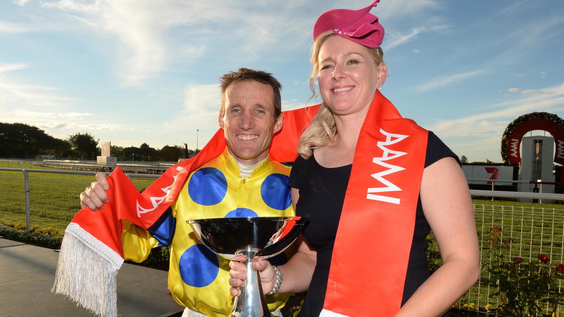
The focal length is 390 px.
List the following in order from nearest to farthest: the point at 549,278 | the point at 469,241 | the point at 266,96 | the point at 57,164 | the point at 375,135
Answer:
the point at 469,241
the point at 375,135
the point at 266,96
the point at 549,278
the point at 57,164

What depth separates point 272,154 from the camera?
2.27 m

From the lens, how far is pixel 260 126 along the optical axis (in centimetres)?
201

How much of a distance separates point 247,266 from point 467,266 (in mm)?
770

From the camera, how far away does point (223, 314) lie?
193cm

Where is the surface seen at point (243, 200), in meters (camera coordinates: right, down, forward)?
(-0.20, 0.22, 2.02)

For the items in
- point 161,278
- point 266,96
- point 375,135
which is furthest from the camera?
point 161,278

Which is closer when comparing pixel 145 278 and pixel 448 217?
pixel 448 217

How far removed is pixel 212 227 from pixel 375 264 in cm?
66

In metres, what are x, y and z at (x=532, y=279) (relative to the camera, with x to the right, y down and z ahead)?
(2.32, 1.12, 3.56)

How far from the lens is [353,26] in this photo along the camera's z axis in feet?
5.40

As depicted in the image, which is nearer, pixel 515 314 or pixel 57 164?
pixel 515 314

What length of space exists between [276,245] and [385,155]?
24.0 inches

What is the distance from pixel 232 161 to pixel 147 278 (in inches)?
147

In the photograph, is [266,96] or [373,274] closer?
[373,274]

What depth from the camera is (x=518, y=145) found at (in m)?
20.2

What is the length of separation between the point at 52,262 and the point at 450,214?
252 inches

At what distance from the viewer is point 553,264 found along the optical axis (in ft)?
15.5

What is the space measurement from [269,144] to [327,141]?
1.13 ft

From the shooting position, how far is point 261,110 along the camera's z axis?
2.03m

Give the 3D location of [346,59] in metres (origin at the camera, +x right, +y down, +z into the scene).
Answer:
(0.28, -0.43, 1.69)

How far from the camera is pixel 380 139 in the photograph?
5.57ft

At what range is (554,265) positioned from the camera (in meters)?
4.81
